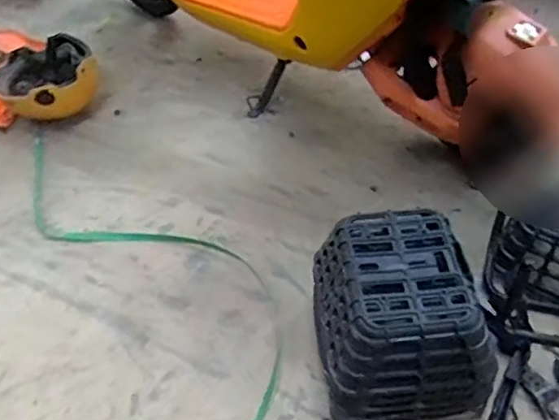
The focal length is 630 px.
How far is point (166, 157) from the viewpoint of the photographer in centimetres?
154.5

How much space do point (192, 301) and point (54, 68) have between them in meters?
0.798

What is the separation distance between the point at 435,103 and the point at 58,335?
0.894m

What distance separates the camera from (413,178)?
1510mm

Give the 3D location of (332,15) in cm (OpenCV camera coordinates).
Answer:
(11.3, -40.9, 134.4)

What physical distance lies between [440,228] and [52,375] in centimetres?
72.2

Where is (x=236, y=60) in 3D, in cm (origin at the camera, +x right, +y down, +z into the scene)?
(-12.3, -42.5, 182.1)

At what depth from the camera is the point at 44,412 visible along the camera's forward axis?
106.8cm

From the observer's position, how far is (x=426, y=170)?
150.0 centimetres

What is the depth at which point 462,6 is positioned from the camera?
117.2cm

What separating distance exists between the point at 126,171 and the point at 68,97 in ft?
0.811

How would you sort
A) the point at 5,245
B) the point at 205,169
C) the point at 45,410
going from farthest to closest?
the point at 205,169 > the point at 5,245 > the point at 45,410

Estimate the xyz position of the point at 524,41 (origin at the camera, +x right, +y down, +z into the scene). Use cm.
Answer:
(48.3, -33.1, 124.1)

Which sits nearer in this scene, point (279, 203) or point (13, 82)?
point (279, 203)

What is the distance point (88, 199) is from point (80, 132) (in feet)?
0.908

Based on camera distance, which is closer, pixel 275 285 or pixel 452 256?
pixel 452 256

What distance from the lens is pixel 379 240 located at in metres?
1.054

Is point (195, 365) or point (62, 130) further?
point (62, 130)

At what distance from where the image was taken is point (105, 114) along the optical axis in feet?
5.491

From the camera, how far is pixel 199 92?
177.2cm

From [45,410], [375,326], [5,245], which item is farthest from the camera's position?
[5,245]

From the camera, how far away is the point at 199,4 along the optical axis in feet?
5.627

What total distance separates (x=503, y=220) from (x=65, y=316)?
0.878m
